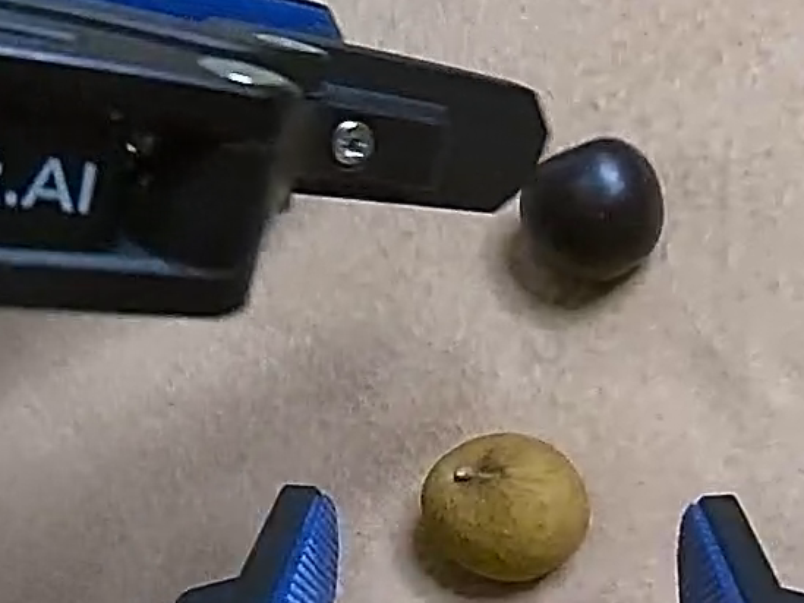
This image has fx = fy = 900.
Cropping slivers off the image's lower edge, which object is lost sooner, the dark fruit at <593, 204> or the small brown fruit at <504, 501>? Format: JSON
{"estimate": "the small brown fruit"}
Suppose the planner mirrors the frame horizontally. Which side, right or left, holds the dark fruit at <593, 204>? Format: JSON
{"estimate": "left"}
